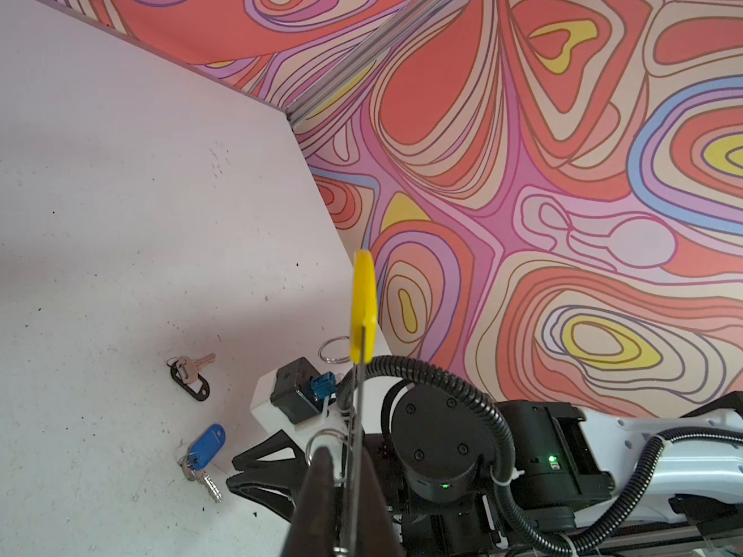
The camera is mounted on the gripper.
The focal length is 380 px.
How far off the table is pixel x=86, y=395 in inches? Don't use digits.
zero inches
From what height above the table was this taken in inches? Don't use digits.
thirteen inches
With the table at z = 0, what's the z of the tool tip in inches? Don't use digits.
eleven inches
